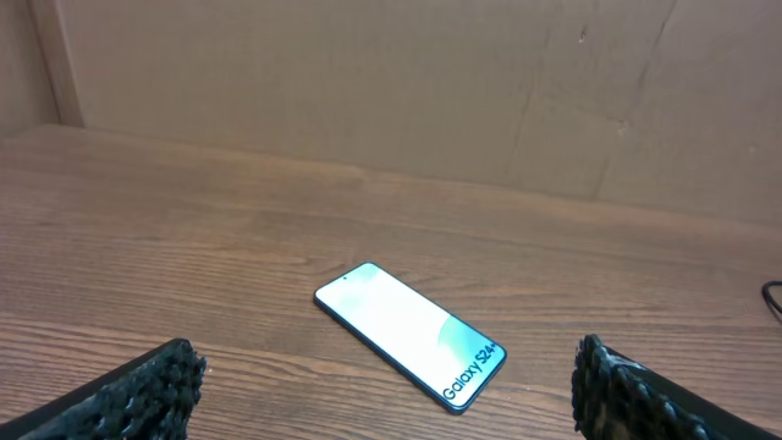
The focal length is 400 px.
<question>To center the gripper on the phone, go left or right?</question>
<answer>right</answer>
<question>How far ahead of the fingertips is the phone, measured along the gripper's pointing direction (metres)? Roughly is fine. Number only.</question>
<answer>0.17</answer>
